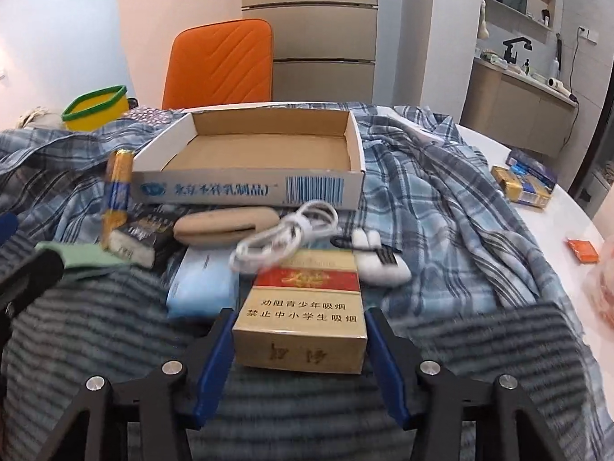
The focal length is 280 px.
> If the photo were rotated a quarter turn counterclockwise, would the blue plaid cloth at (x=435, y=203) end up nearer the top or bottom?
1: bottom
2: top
2
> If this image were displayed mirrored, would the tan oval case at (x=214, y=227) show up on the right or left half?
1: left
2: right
2
